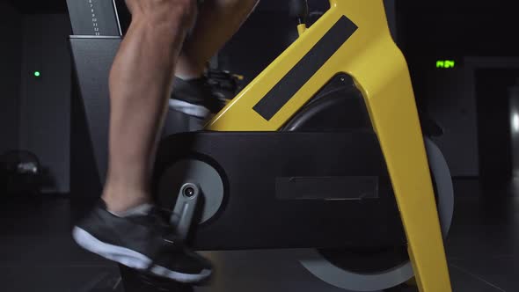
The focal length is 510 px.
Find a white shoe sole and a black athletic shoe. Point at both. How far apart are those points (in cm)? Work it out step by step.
White shoe sole: at (132, 259), depth ≈ 100.8 cm
Black athletic shoe: at (140, 245), depth ≈ 100.4 cm
Offset across the image ≈ 3.2 cm
Depth offset = 100.8 - 100.4 = 0.4 cm
Distance = √(offset across the image² + depth offset²) = √(3.2² + 0.4²) = 3.2 cm
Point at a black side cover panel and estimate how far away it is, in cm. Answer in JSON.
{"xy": [280, 185], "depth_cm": 120.7}
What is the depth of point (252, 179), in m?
1.198
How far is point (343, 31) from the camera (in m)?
1.292
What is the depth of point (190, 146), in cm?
119.0
